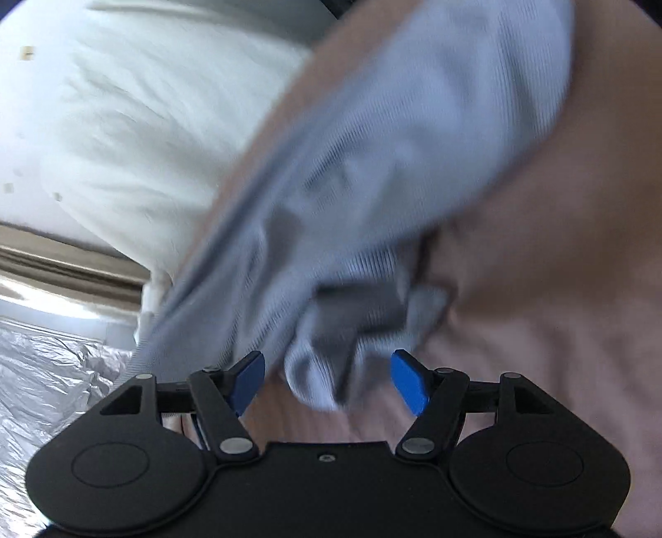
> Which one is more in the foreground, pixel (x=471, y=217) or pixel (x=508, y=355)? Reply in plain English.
The closer one is pixel (x=508, y=355).
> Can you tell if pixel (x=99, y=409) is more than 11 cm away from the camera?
no
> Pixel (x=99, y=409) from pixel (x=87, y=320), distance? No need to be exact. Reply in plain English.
Best guess: 148 cm.
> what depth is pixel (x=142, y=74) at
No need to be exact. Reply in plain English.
47 cm from the camera.
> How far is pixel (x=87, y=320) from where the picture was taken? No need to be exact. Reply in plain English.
Roughly 111 cm from the viewpoint.
